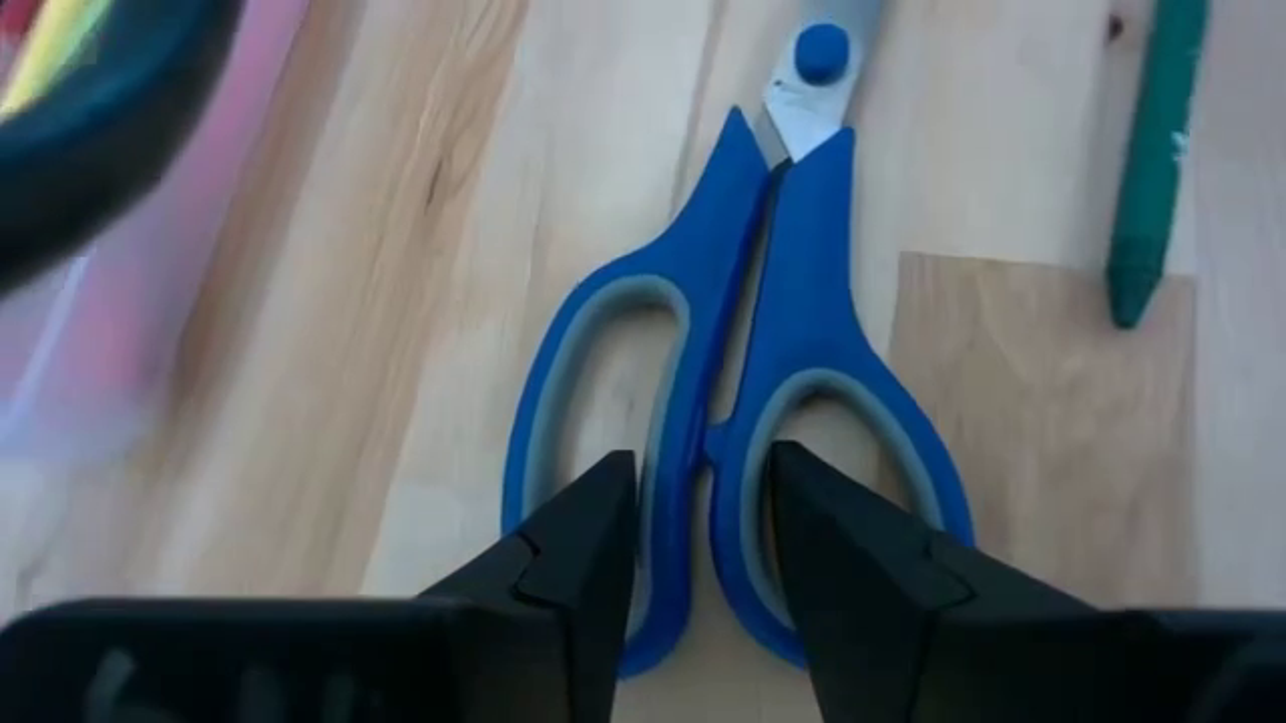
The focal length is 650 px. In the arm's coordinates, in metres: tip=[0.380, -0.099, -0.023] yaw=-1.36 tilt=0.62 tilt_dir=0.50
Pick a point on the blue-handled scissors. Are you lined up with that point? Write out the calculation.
Blue-handled scissors: at (810, 354)
Where the gripper would land if it went straight down: (707, 482)
Error right in the image ≈ 0.018 m
Error up in the image ≈ 0.017 m
Image right, in the arm's axes = (cos(yaw), sin(yaw)) = (cos(-1.36), sin(-1.36)) = (0.209, -0.978)
Image up, in the arm's axes = (-sin(yaw), cos(yaw)) = (0.978, 0.209)
Move = error right × image right + error up × image up = 0.018 × (0.209, -0.978) + 0.017 × (0.978, 0.209) = (0.020, -0.014) m
New position = tip + move = (0.380, -0.099) + (0.020, -0.014) = (0.400, -0.113) m
Length of the move = √(0.020² + (-0.014)²) = 0.024 m
Lined up (within 0.02 m)? 0.024 ≥ 0.02, so no
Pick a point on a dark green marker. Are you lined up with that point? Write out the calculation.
Dark green marker: at (1158, 137)
Where the gripper would land if it went straight down: (707, 482)
Error right in the image ≈ 0.066 m
Error up in the image ≈ 0.044 m
Image right, in the arm's axes = (cos(yaw), sin(yaw)) = (cos(-1.36), sin(-1.36)) = (0.209, -0.978)
Image up, in the arm's axes = (-sin(yaw), cos(yaw)) = (0.978, 0.209)
Move = error right × image right + error up × image up = 0.066 × (0.209, -0.978) + 0.044 × (0.978, 0.209) = (0.057, -0.055) m
New position = tip + move = (0.380, -0.099) + (0.057, -0.055) = (0.437, -0.154) m
Length of the move = √(0.057² + (-0.055)²) = 0.079 m
Lined up (within 0.02 m)? 0.079 ≥ 0.02, so no
